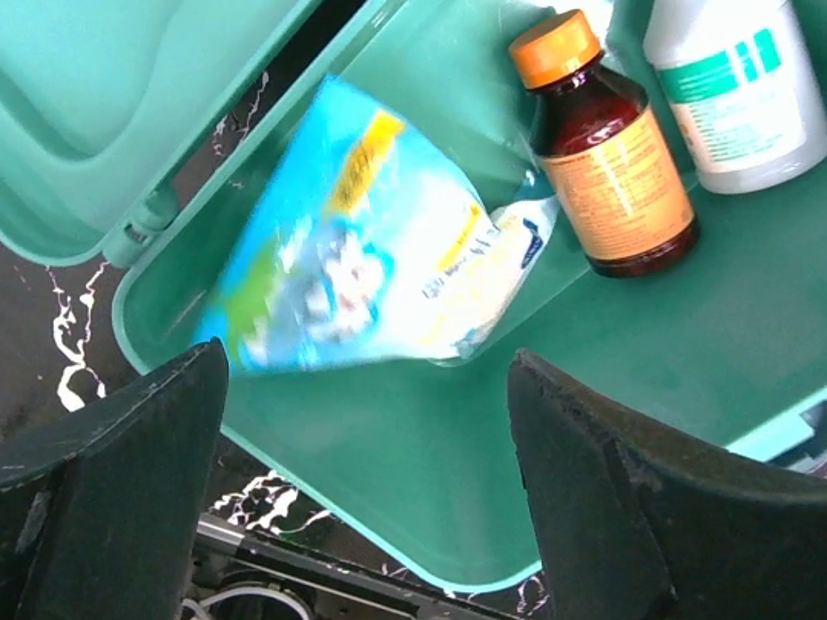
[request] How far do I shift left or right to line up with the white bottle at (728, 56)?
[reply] right 11.8cm
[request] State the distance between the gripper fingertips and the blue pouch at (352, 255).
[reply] 4.3cm
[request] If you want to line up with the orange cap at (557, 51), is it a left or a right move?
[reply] right
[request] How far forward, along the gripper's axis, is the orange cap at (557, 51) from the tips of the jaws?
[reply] 11.0cm
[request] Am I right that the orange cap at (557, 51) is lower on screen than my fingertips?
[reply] no
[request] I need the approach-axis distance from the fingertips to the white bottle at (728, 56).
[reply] 10.1cm
